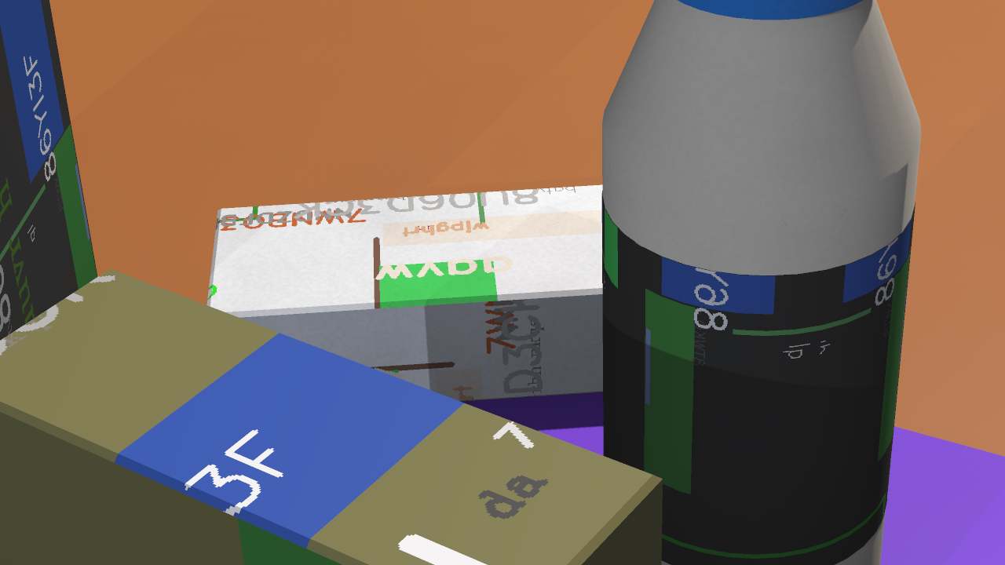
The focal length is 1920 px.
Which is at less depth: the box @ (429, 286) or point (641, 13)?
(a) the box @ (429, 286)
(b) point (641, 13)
a
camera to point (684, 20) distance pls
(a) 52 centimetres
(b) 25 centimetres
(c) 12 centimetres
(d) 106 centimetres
b
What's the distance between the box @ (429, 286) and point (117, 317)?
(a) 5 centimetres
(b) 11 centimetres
b
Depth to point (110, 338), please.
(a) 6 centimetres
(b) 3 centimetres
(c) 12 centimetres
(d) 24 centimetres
d
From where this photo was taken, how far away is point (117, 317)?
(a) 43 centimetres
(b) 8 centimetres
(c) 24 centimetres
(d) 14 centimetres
c
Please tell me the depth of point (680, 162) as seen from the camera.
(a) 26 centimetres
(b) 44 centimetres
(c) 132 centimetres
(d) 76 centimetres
a
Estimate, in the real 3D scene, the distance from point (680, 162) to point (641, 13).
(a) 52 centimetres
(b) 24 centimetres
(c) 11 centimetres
b
